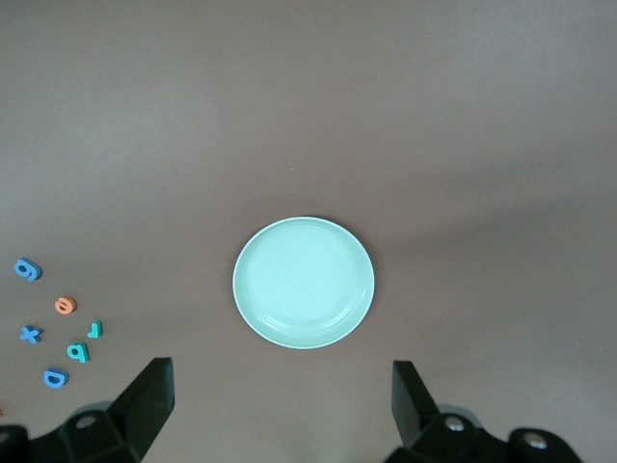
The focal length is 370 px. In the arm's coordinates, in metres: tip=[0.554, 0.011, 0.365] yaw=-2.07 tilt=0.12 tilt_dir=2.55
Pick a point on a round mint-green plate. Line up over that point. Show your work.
Round mint-green plate: pixel (303, 274)
Going straight down, the gripper lands at: (302, 217)
Error right in the picture ≈ -0.001 m
Error up in the picture ≈ -0.086 m
Picture right, in the arm's axes = (cos(yaw), sin(yaw)) = (cos(-2.07), sin(-2.07)) = (-0.479, -0.878)
Picture up, in the arm's axes = (-sin(yaw), cos(yaw)) = (0.878, -0.479)
Move = error right × picture right + error up × picture up = -0.001 × (-0.479, -0.878) + (-0.086) × (0.878, -0.479) = (-0.075, 0.042) m
Goal = tip + move = (0.554, 0.011) + (-0.075, 0.042) = (0.479, 0.053) m
Distance to move = √((-0.075)² + 0.042²) = 0.086 m
Already lined up (within 0.02 m)? 0.086 ≥ 0.02, so no
